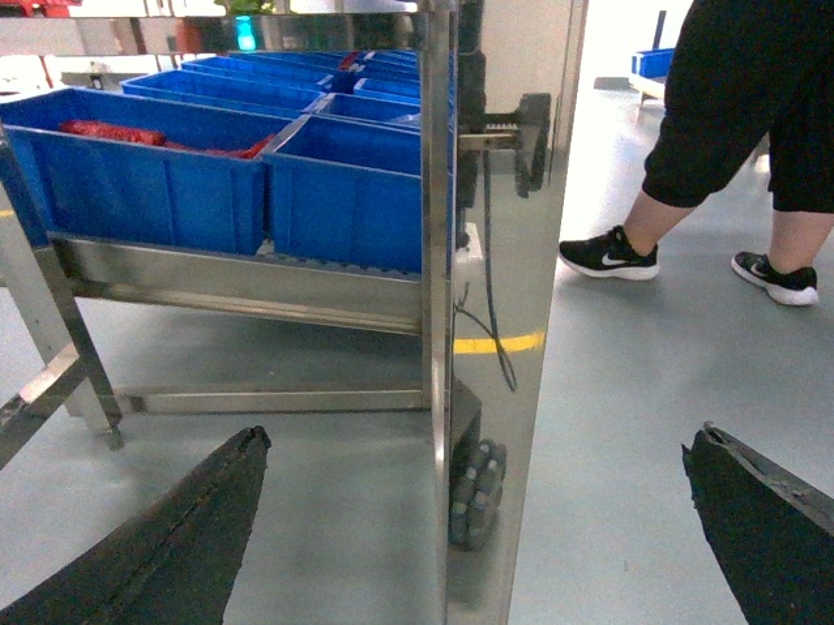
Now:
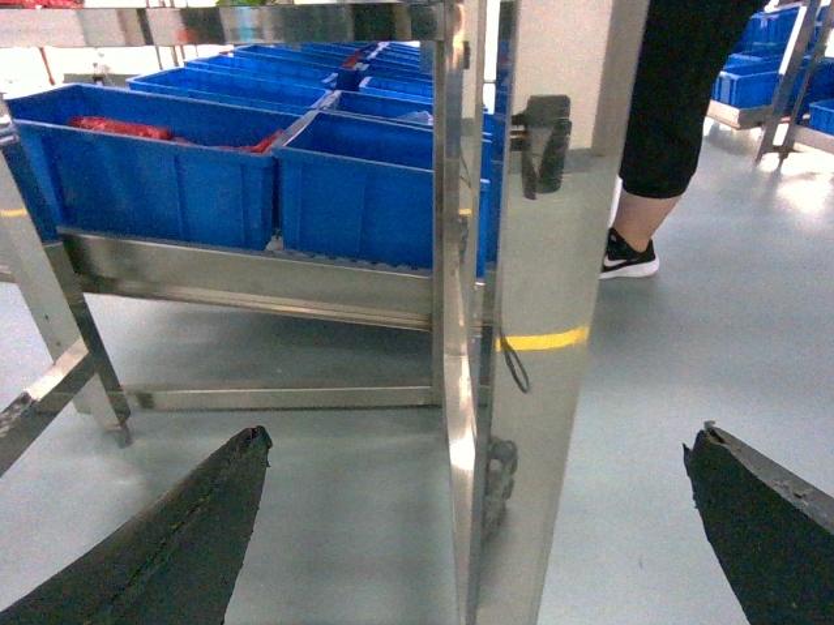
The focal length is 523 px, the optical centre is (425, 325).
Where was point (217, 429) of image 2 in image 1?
[209, 433]
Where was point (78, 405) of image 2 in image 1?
[70, 408]
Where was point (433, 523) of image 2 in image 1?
[422, 527]
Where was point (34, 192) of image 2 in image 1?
[24, 197]
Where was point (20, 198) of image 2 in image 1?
[8, 202]
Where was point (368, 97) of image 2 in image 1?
[363, 99]
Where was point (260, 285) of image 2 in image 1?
[251, 289]
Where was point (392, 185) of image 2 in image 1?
[381, 190]
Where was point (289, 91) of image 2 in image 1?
[283, 94]
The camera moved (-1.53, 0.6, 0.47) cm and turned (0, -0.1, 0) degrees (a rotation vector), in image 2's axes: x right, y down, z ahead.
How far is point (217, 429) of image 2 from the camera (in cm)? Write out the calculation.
Same point in image 1: (209, 433)
Lens distortion: small
Corrected for the turn = (209, 433) rotated by (0, 0.1, 0) degrees = (210, 433)
Disparity in x = 210 - 217 = -7 px, too small to triangulate
Depth by eye ≈ 93.0 cm
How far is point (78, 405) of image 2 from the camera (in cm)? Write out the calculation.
Same point in image 1: (70, 408)
Lens distortion: small
Corrected for the turn = (70, 408) rotated by (0, 0.1, 0) degrees = (71, 408)
Disparity in x = 71 - 78 = -7 px, too small to triangulate
Depth by eye ≈ 91.7 cm
